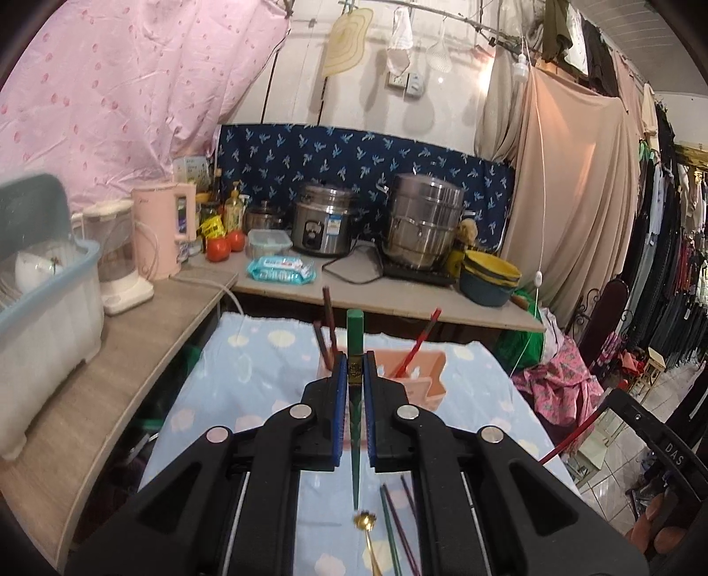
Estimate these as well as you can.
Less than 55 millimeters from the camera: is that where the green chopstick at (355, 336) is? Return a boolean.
False
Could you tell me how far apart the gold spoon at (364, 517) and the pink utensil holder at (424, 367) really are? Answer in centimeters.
23.9 centimeters
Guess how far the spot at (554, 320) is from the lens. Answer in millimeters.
1093 millimeters
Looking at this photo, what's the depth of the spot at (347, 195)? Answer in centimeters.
96.9 centimeters
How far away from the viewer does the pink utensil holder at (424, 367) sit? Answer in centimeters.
39.8 centimeters
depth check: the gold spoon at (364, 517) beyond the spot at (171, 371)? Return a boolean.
False
